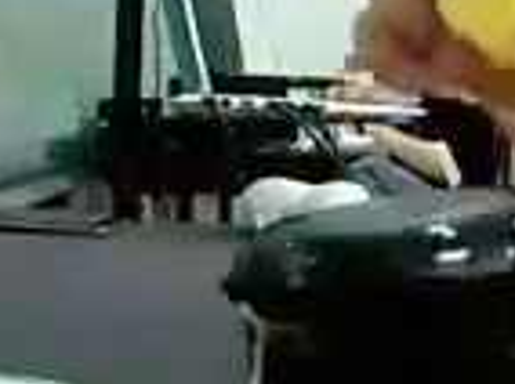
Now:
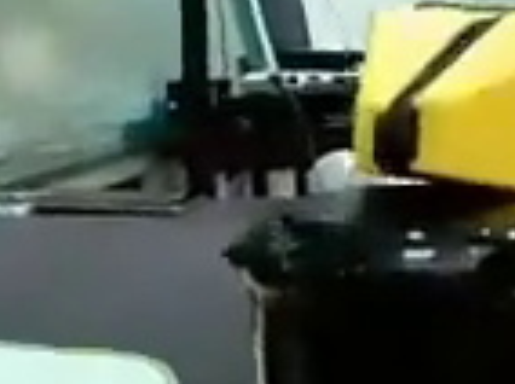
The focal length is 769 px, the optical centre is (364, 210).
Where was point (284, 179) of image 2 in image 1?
[209, 203]
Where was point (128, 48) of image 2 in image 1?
[59, 63]
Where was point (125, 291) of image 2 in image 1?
[50, 314]
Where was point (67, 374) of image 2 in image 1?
out of view
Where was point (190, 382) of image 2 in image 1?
out of view
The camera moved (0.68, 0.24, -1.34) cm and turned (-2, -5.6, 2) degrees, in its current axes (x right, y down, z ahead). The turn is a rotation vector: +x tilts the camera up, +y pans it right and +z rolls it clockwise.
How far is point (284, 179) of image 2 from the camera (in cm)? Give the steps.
In image 1: (209, 203)
Lens distortion: small
With the camera's turn undone = (209, 203) rotated by (2, 5.6, -2) degrees = (285, 180)
Shift in x = 285 - 284 = 1 px, too small to triangulate
Estimated depth ≈ 99.4 cm
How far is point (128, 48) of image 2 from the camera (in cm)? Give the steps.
In image 1: (59, 63)
Lens distortion: too large to triangulate
Estimated depth ≈ 166.8 cm
